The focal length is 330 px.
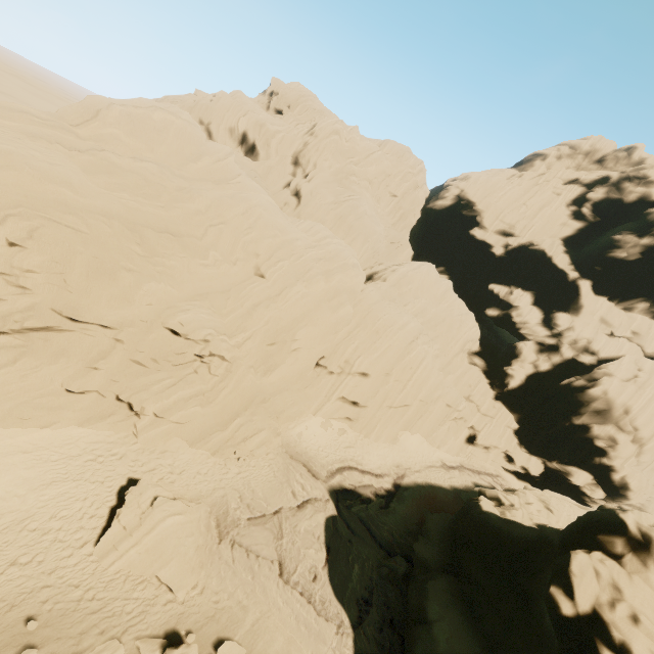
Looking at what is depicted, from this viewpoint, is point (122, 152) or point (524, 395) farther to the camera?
point (524, 395)

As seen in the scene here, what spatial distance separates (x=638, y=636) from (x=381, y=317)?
21.6 metres

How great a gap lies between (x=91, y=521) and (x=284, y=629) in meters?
9.23

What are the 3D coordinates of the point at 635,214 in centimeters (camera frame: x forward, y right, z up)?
(3838, 3616, 1325)

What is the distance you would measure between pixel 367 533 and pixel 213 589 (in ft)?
31.4

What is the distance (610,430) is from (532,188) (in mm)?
32026

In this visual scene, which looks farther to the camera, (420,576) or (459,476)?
(459,476)

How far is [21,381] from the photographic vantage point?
1517 centimetres

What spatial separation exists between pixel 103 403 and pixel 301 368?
42.2 ft

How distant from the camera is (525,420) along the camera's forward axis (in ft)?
116

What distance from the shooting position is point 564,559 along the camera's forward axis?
12.2 m

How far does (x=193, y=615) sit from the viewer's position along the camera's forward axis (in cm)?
1241

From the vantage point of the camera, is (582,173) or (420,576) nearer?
(420,576)

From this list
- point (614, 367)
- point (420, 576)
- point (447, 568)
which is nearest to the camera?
point (420, 576)

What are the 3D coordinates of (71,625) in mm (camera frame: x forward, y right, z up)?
(10688, -8366, -9769)

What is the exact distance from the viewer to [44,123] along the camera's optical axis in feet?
56.5

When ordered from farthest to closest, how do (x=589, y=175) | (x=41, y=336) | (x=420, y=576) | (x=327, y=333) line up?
(x=589, y=175)
(x=327, y=333)
(x=420, y=576)
(x=41, y=336)

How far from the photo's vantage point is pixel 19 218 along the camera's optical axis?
13367mm

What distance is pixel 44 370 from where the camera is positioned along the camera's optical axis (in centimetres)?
1566

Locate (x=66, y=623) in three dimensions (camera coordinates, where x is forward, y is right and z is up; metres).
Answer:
(10.70, -8.51, -9.72)

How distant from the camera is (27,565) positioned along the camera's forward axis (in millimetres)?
11758

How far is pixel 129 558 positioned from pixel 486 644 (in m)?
15.9

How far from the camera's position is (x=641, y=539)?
11.7 metres
